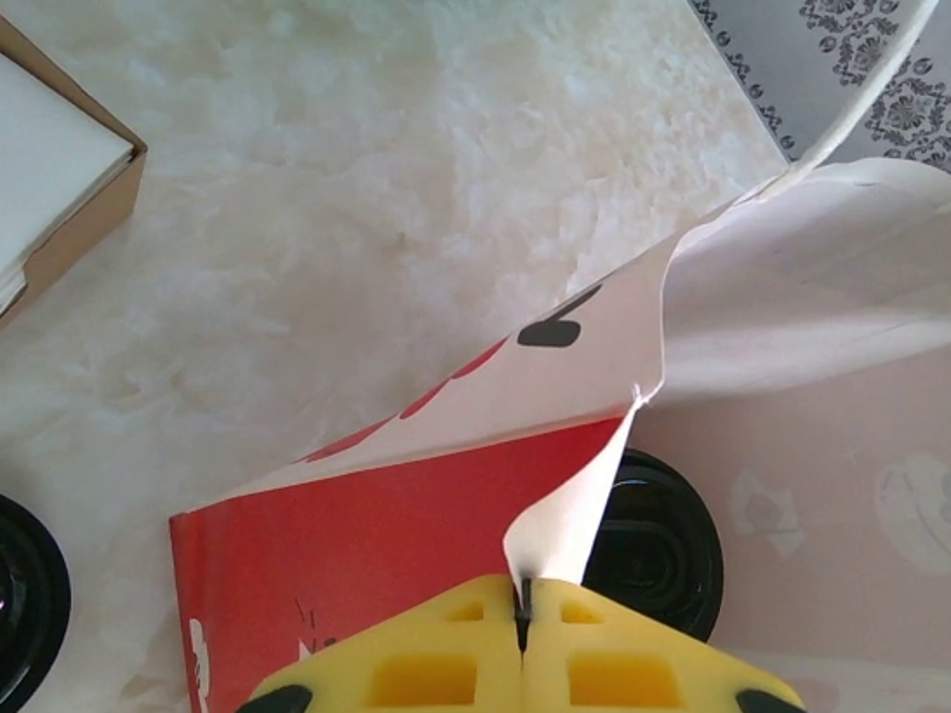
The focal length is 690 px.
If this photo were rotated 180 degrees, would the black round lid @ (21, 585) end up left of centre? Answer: no
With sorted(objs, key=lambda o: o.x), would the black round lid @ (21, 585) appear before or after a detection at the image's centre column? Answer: before
